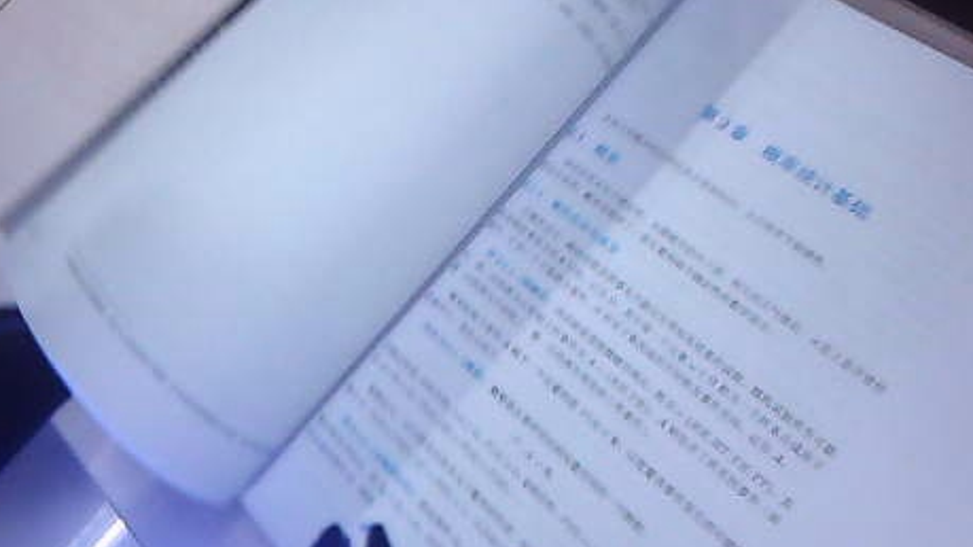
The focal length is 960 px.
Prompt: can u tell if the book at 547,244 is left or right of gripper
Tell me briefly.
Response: Should be right.

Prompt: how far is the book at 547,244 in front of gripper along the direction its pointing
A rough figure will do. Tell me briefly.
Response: Still 20cm.

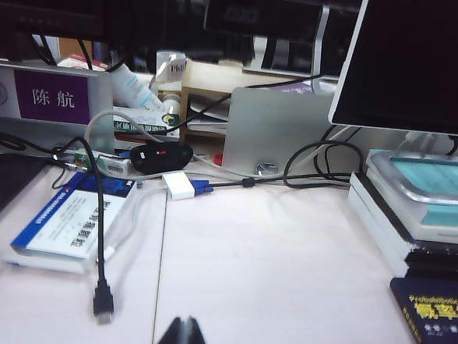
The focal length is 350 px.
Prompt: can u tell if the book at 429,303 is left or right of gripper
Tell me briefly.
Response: Should be right.

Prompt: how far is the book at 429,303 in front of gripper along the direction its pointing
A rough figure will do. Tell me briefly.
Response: Still 24cm.

